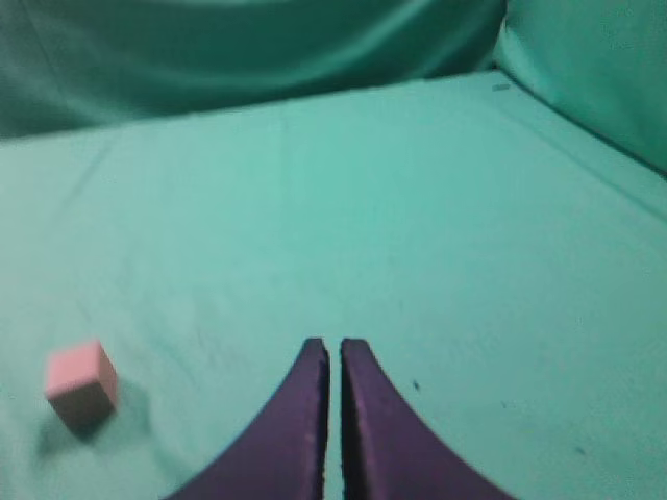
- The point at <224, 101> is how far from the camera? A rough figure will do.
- 71 cm
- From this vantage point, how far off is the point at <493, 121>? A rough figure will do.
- 59 cm
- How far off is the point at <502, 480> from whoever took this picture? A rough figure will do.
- 24 cm
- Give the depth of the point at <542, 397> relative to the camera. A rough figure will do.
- 28 cm
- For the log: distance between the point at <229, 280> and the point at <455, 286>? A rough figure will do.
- 16 cm
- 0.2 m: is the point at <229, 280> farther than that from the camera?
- yes
